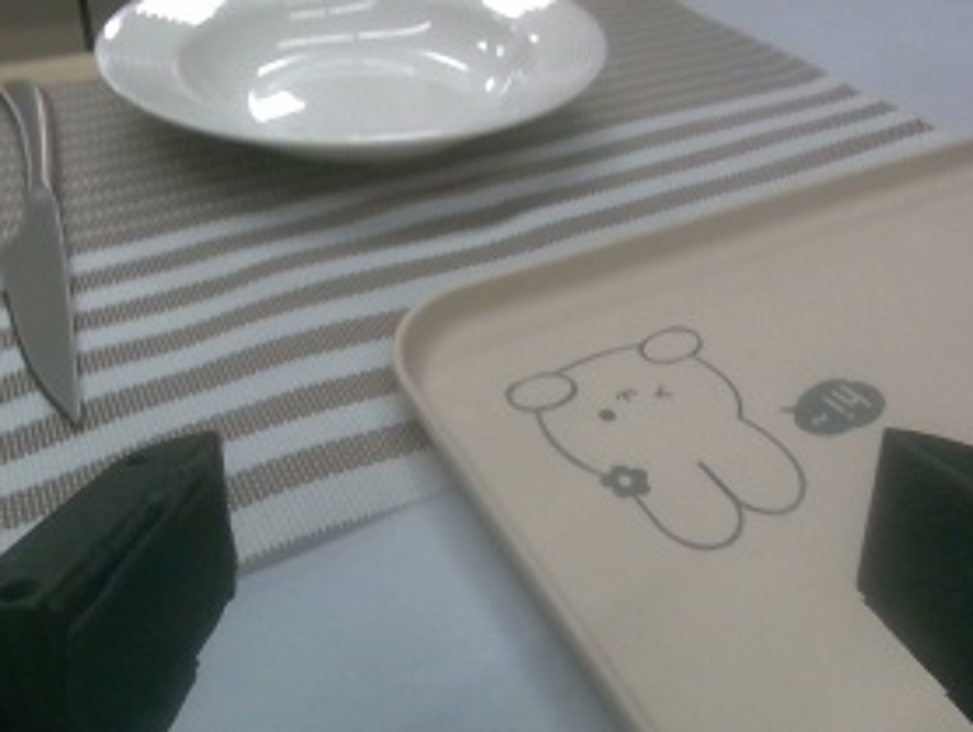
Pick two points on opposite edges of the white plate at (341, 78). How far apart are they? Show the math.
Real size ≈ 18.2 cm
Edges: (106, 80), (593, 80)
Apparent size = 593 − 106 = 487 px
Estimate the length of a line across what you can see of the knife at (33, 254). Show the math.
Real size ≈ 2.0 cm
Edges: (2, 258), (65, 251)
Apparent size = √((65 − 2)² + (258 − 251)²) = 63 px
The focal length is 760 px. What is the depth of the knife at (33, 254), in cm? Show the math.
Distance from the camera = focal length × real size ÷ apparent size = 760 × 2.0 ÷ 63 = 24.1 cm
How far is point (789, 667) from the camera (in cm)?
16.4
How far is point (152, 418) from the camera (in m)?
0.21
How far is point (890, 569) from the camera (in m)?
0.09
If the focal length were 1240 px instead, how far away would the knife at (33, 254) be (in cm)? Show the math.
Distance from the camera = focal length × real size ÷ apparent size = 1240 × 2.0 ÷ 63 = 39.4 cm
